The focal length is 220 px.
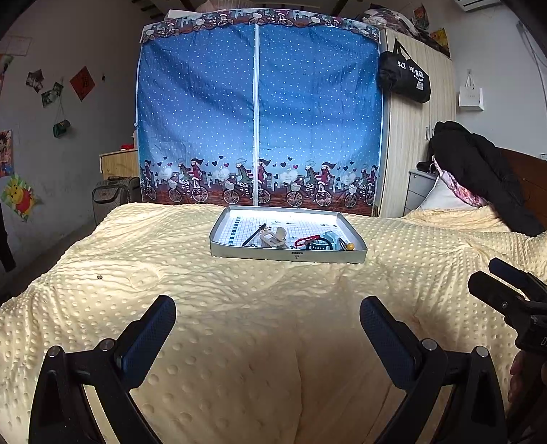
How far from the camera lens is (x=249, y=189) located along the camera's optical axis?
1.264 m

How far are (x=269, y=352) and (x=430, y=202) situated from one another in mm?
1087

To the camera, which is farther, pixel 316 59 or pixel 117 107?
pixel 117 107

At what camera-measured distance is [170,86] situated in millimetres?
1061

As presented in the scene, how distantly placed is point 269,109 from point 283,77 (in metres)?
0.212

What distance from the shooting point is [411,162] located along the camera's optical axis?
1300 millimetres

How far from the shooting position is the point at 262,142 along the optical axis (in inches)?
46.37

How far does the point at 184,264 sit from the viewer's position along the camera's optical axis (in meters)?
0.386

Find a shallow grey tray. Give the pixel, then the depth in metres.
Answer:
[220, 251], 0.450 metres

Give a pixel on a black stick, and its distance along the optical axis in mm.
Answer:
[253, 235], 532 mm

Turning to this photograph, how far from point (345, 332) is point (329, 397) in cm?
8.9

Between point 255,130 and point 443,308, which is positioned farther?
point 255,130

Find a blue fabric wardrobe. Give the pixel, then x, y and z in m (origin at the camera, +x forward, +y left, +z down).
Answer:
[258,114], at (1.127, 0.078, -0.600)

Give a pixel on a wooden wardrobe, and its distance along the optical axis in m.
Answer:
(411,135), 1.232 m

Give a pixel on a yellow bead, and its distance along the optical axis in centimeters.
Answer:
(349,246), 50.2 centimeters

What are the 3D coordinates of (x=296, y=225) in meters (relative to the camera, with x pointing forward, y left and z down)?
(0.639, -0.068, 0.011)

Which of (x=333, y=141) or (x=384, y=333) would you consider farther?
(x=333, y=141)

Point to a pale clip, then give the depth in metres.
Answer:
[273, 239], 0.515 metres

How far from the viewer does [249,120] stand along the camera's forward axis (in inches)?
44.86

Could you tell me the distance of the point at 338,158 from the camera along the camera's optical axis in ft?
3.982

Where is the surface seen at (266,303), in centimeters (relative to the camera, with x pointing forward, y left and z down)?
(30.8, 1.0, 11.9)

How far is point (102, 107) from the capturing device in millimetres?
1835

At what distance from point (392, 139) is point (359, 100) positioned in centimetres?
36.1
